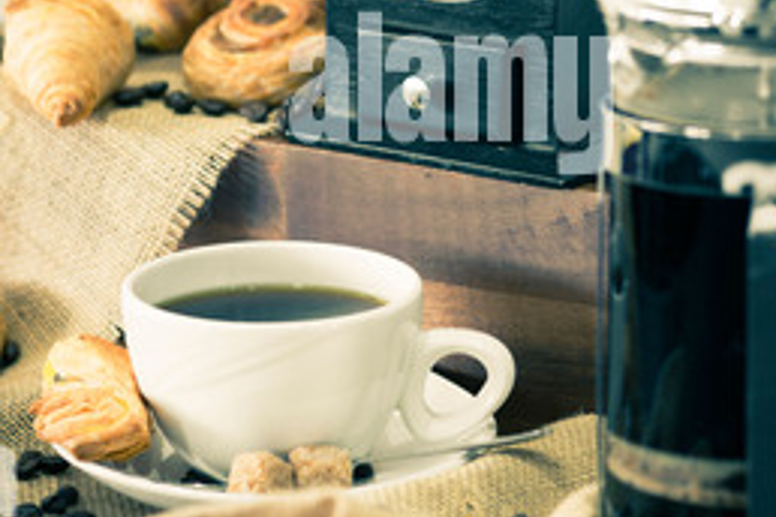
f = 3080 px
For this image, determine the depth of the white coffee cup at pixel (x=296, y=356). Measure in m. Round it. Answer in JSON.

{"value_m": 0.91}

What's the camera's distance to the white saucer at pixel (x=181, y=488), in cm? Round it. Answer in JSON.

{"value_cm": 91}

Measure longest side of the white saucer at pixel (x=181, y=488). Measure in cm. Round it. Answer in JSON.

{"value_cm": 13}

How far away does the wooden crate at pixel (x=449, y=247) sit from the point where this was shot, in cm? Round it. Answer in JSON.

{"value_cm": 103}

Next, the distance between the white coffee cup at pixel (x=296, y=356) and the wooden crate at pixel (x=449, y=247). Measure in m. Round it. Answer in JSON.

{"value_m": 0.13}

